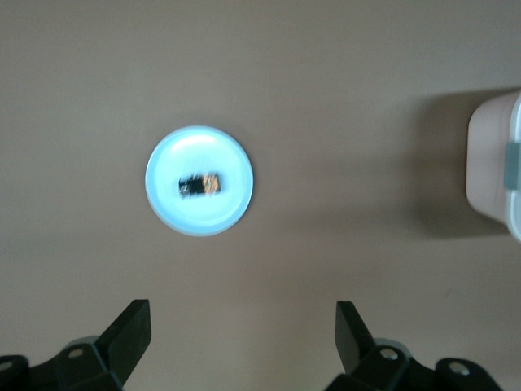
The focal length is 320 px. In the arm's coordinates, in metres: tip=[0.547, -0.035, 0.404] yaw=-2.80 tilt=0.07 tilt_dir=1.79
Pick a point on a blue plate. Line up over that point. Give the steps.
Blue plate: at (194, 151)
Where the gripper would land: (259, 199)
Error right in the image ≈ -0.109 m
Error up in the image ≈ 0.087 m
Image right, in the arm's axes = (cos(yaw), sin(yaw)) = (cos(-2.80), sin(-2.80)) = (-0.942, -0.335)
Image up, in the arm's axes = (-sin(yaw), cos(yaw)) = (0.335, -0.942)
Move = error right × image right + error up × image up = -0.109 × (-0.942, -0.335) + 0.087 × (0.335, -0.942) = (0.132, -0.045) m
Goal = tip + move = (0.547, -0.035) + (0.132, -0.045) = (0.679, -0.080) m
Distance to move = √(0.132² + (-0.045)²) = 0.139 m
Already lined up (within 0.02 m)? 0.139 ≥ 0.02, so no
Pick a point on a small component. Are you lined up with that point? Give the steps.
Small component: at (201, 183)
Where the gripper would land: (259, 199)
Error right in the image ≈ -0.099 m
Error up in the image ≈ 0.031 m
Image right, in the arm's axes = (cos(yaw), sin(yaw)) = (cos(-2.80), sin(-2.80)) = (-0.942, -0.335)
Image up, in the arm's axes = (-sin(yaw), cos(yaw)) = (0.335, -0.942)
Move = error right × image right + error up × image up = -0.099 × (-0.942, -0.335) + 0.031 × (0.335, -0.942) = (0.104, 0.004) m
Goal = tip + move = (0.547, -0.035) + (0.104, 0.004) = (0.651, -0.031) m
Distance to move = √(0.104² + 0.004²) = 0.104 m
Lined up (within 0.02 m)? 0.104 ≥ 0.02, so no
